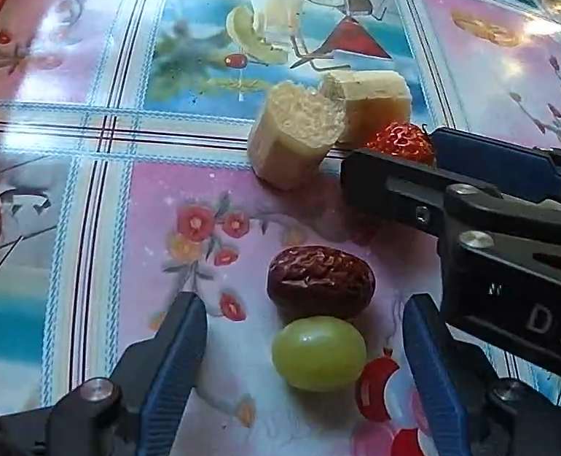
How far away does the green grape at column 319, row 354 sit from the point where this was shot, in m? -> 0.112
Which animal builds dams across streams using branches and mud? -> The beaver
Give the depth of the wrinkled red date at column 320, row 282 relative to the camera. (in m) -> 0.122
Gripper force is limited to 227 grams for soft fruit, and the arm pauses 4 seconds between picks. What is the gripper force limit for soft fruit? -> 227 grams
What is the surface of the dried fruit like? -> It is covered in wrinkles.
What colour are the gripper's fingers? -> The gripper's fingers are black.
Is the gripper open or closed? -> The gripper is open.
